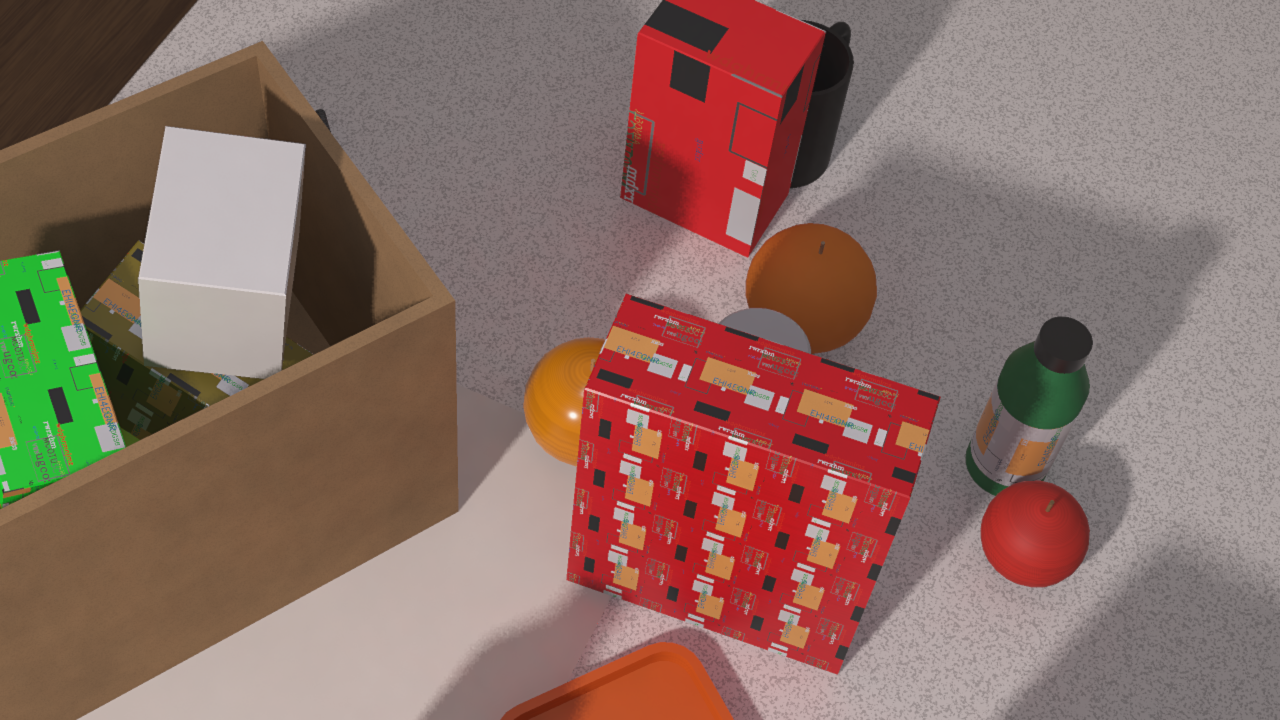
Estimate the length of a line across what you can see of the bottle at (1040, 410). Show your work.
True span ≈ 4.9 cm
Edge pixels: (994, 387), (1072, 426)
Span in the image = √((1072 - 994)² + (426 - 387)²) = 87 px
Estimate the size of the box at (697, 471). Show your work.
True span ≈ 16.5 cm
Edge pixels: (580, 432), (893, 536)
Span in the image = √((893 - 580)² + (536 - 432)²) = 330 px
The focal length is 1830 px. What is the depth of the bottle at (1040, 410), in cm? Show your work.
Distance from the camera = focal length · true span / span in the image = 1830 · 4.9 / 87 = 103.1 cm
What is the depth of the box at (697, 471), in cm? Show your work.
Distance from the camera = focal length · true span / span in the image = 1830 · 16.5 / 330 = 91.5 cm
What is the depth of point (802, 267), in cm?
111.7
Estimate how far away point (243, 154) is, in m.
0.915
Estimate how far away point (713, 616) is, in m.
1.045
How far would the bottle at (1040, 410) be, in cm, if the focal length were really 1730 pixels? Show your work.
Distance from the camera = focal length · true span / span in the image = 1730 · 4.9 / 87 = 97.4 cm
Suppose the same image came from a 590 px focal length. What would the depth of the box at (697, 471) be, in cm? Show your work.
Distance from the camera = focal length · true span / span in the image = 590 · 16.5 / 330 = 29.5 cm
